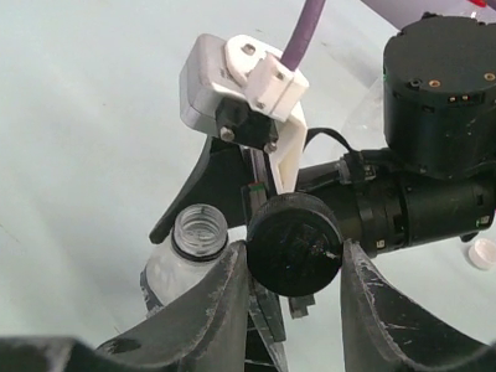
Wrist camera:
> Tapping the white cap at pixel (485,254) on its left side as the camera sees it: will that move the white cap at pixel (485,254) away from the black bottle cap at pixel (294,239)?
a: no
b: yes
b: yes
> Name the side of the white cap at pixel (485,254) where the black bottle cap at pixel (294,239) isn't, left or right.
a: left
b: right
b: right
